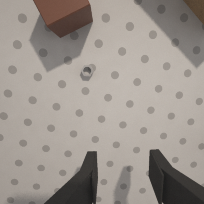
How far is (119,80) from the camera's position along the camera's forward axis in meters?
0.145

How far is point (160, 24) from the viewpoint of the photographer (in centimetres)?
13.5

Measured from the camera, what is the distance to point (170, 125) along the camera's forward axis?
0.154 m

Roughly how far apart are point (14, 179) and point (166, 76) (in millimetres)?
185

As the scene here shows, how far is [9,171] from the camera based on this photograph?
162 millimetres

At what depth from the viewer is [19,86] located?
0.477ft

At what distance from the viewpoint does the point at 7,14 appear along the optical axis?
13.4 centimetres

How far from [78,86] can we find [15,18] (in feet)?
0.249

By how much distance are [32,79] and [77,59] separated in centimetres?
4.4

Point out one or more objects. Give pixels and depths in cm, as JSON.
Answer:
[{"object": "block", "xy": [64, 15], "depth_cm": 10.2}, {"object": "nut", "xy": [84, 67], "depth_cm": 13.7}]

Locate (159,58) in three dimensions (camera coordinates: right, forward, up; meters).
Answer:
(0.054, 0.141, 0.041)

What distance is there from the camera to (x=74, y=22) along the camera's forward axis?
0.117 m

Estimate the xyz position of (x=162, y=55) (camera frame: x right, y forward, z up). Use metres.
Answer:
(0.056, 0.140, 0.043)

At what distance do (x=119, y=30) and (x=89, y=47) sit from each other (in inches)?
1.21

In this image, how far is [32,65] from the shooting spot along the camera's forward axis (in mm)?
142
